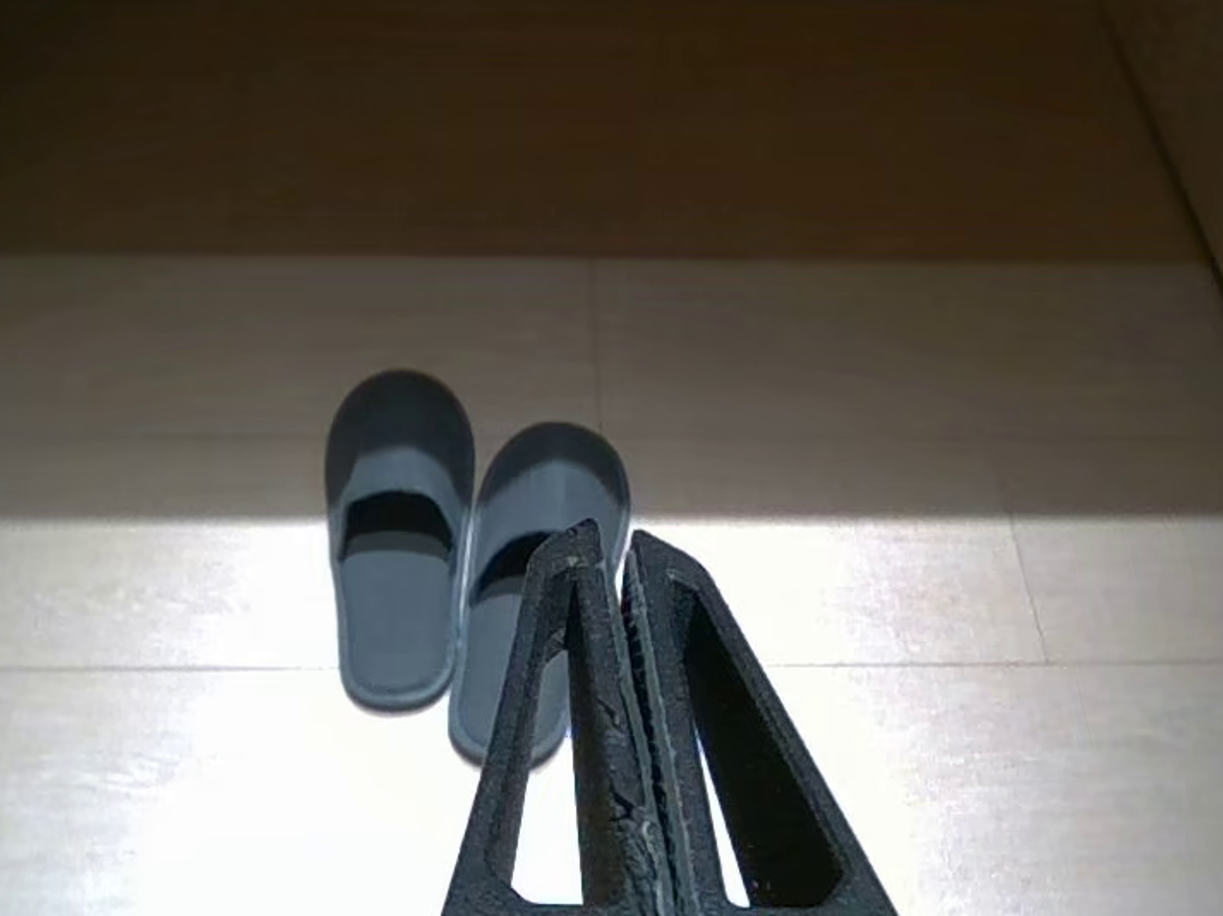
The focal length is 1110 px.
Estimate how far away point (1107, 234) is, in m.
0.978
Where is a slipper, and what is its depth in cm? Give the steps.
Pixel: (398, 439)
Endpoints: (330, 540), (462, 540)
Apparent size = 462 - 330 = 132 px
Actual size: about 9.5 cm
Distance from the camera = focal length * actual size / apparent size = 1110 * 9.5 / 132 = 79.9 cm
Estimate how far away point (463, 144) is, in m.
1.005
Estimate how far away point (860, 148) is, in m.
1.020
